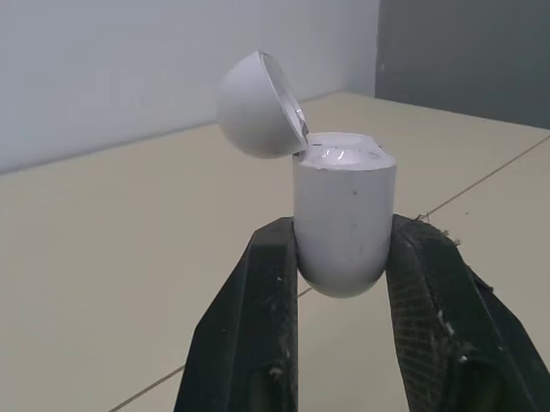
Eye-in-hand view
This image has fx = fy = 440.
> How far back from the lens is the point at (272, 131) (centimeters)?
7.8 cm.
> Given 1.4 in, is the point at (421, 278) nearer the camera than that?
No.
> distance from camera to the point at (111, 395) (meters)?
0.228 m.
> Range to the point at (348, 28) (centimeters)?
82.9 cm.
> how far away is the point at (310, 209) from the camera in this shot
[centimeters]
8.2 cm.
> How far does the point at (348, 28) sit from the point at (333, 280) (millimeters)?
835 mm.
